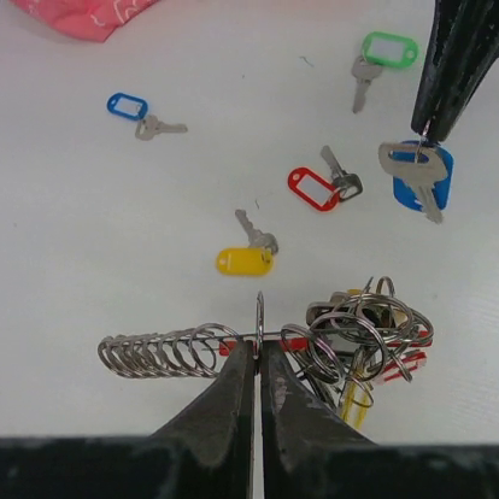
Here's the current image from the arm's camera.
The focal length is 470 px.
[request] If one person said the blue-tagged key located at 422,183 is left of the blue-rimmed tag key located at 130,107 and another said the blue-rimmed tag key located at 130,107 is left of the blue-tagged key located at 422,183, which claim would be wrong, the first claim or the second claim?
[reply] The first claim
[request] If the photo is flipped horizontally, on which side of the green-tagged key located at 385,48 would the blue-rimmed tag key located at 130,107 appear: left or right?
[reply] Right
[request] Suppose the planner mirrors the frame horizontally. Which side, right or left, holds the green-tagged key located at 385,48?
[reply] Left
